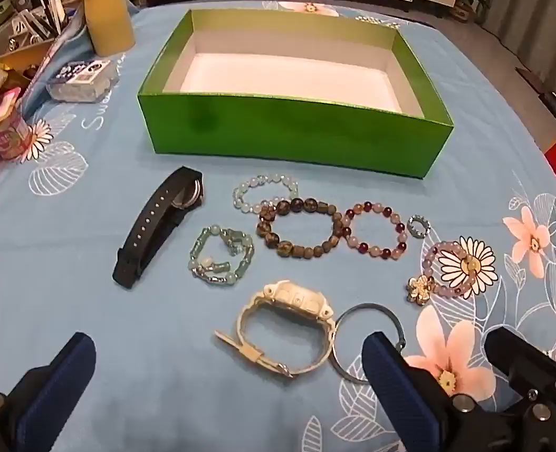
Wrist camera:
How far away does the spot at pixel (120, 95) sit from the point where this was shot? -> 347 mm.
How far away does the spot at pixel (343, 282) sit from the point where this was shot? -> 245 mm.
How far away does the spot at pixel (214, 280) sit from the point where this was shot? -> 232 mm.
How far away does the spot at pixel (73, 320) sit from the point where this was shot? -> 204 mm.
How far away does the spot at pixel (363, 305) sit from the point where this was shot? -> 234 mm.
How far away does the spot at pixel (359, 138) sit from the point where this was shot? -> 272 mm.
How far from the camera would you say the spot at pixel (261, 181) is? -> 286 mm.
